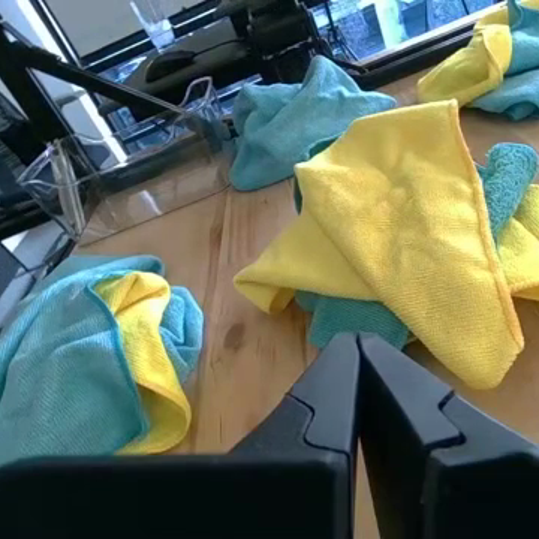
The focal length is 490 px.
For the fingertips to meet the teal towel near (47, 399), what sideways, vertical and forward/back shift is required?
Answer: Seen from the gripper's frame, the fingertips reach the teal towel near (47, 399) by moving 171 mm to the left, 116 mm down and 146 mm forward.
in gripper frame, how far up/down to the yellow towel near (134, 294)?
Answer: The up/down offset of the yellow towel near (134, 294) from the tool axis, in the gripper's frame, is 86 mm down.
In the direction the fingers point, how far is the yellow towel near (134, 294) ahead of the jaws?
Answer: Only counting the approach direction, the yellow towel near (134, 294) is forward of the fingertip plane by 234 mm.
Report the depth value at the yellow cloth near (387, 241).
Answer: The yellow cloth near (387, 241) is at a depth of 290 mm.
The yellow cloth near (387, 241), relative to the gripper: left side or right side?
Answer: For alignment with the yellow cloth near (387, 241), the direction of travel is right.
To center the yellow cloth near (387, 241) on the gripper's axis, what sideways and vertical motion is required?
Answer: In gripper coordinates, pointing the fingers straight at the yellow cloth near (387, 241) calls for a shift of 31 mm to the right and 29 mm down.
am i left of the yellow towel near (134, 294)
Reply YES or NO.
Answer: NO.
